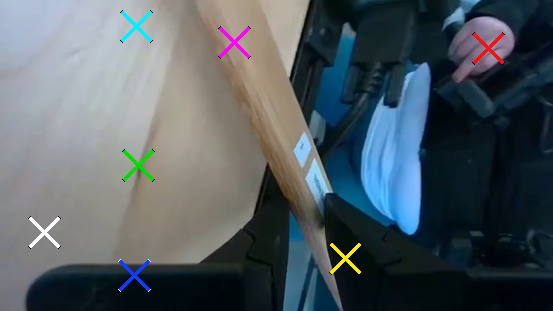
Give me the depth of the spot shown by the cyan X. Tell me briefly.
Close to 7.2 cm.
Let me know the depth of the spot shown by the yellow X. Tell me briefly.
Approximately 7.6 cm.
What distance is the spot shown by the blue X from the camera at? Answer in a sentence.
I'd estimate 3.5 cm.
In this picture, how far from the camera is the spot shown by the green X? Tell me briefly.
7.5 cm.
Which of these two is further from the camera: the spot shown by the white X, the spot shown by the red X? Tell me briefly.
Probably the spot shown by the red X.
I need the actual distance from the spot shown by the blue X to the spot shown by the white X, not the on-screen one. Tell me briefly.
Approximately 4.3 cm.
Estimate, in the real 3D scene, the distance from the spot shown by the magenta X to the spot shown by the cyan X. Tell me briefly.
Estimated: 2.7 cm.
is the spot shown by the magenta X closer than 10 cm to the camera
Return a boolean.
True
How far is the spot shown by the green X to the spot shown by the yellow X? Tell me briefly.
Close to 6.1 cm.
